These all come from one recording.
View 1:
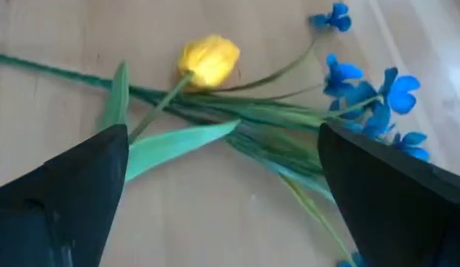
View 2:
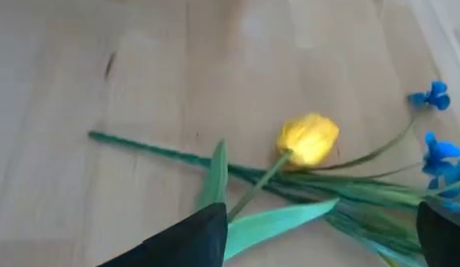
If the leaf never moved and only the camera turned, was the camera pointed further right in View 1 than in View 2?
Yes

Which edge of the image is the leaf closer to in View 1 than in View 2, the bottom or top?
Top

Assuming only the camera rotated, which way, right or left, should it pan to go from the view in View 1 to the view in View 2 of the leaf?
Left

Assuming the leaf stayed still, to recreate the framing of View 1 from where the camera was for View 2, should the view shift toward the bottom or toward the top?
Toward the bottom

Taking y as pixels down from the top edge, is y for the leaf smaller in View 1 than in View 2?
Yes

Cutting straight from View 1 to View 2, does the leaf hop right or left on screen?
Right

